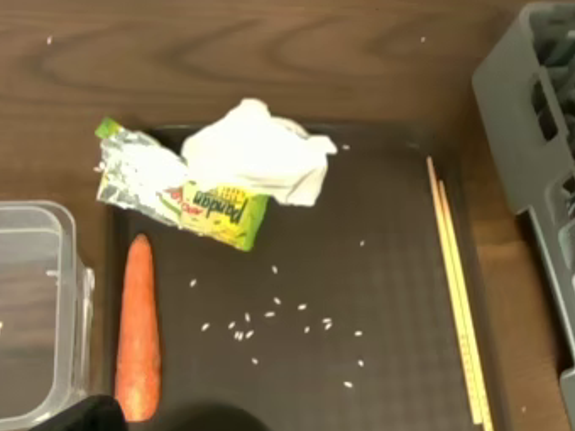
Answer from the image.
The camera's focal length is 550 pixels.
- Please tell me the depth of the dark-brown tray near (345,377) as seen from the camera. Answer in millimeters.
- 429 mm or so.
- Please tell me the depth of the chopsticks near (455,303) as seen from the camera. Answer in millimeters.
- 457 mm or so.
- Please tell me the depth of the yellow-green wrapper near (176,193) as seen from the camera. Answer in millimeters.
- 455 mm or so.
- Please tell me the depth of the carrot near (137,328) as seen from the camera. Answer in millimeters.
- 409 mm or so.
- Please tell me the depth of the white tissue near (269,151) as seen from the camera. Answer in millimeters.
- 464 mm or so.
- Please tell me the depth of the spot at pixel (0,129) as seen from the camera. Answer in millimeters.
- 488 mm or so.
